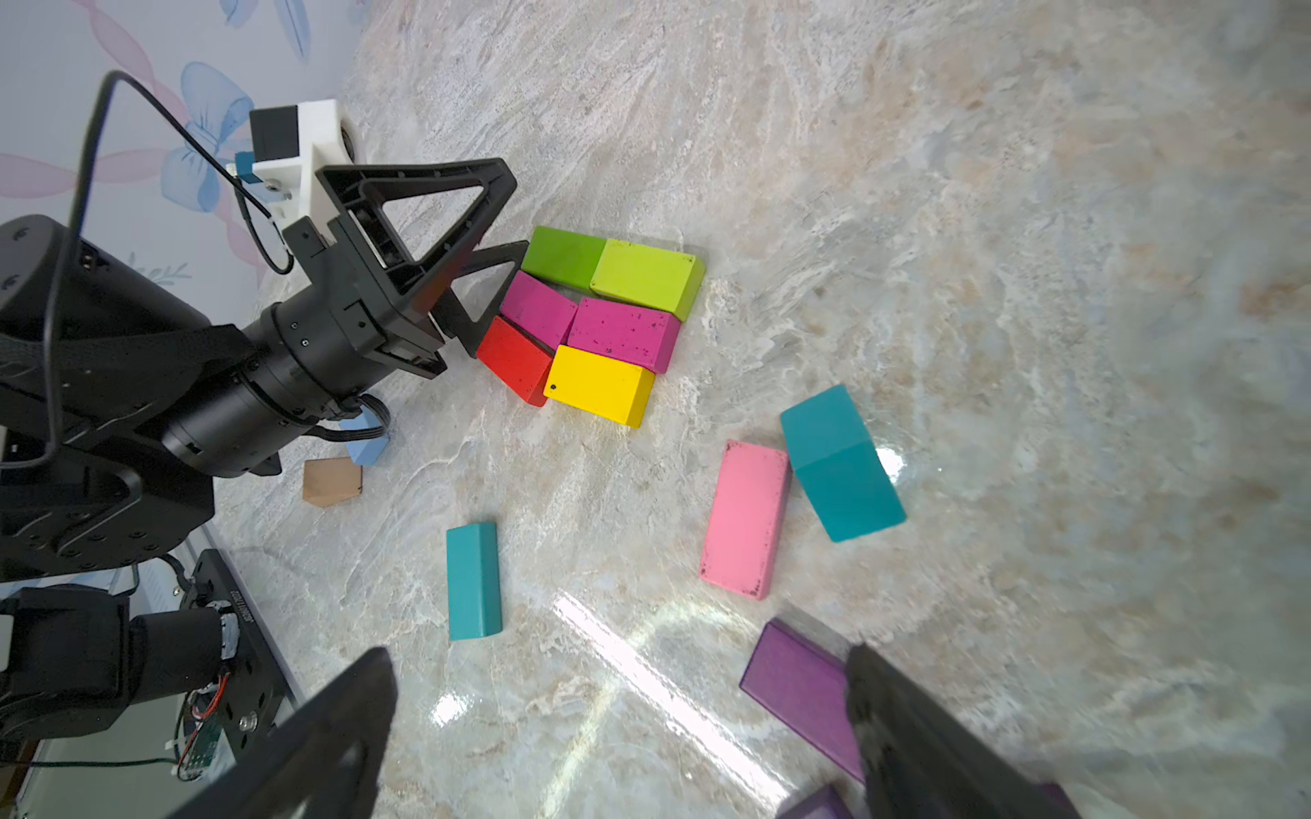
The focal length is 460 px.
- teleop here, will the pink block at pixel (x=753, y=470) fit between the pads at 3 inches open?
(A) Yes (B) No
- (A) Yes
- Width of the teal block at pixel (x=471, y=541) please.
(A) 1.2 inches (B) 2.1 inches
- (A) 1.2 inches
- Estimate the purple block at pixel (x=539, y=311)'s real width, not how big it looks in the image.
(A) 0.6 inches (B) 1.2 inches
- (B) 1.2 inches
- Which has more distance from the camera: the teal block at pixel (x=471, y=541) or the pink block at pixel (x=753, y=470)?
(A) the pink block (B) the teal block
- (B) the teal block
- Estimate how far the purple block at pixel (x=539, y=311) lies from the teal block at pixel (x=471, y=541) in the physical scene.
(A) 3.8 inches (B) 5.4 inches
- (B) 5.4 inches
